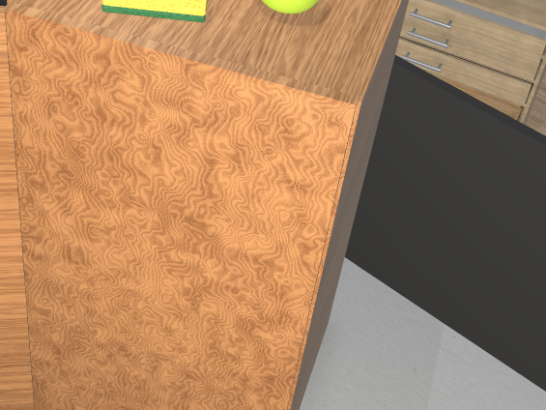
Between the surface at column 269, row 385 and the surface at column 277, row 86, which is nearer the lens?
the surface at column 277, row 86

what depth is the surface at column 277, row 129 at
about 32.6 inches

Which has the larger distance to the camera, the surface at column 483, row 264 or the surface at column 156, row 202?
the surface at column 483, row 264

distance from camera to the surface at column 168, row 50?
about 32.1 inches

Please report the distance between the lens and the surface at column 14, row 267.
about 40.7 inches

